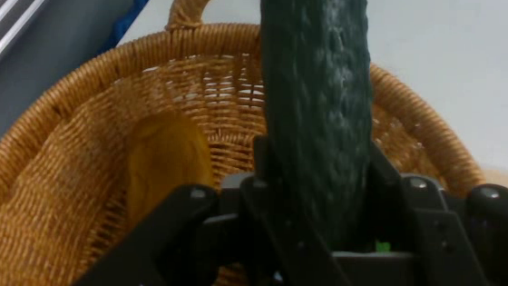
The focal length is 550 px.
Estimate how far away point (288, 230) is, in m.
0.111
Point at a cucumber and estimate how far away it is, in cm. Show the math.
Location: (311, 51)
Opposite edges: (263, 49), (367, 42)
Size in pixels = √((367 − 263)² + (49 − 42)²) = 104 px
True size ≈ 2.7 cm
Distance = focal length × true size / size in pixels = 550 × 2.7 / 104 = 14.3 cm
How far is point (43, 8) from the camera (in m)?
0.579
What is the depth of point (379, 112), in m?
0.314
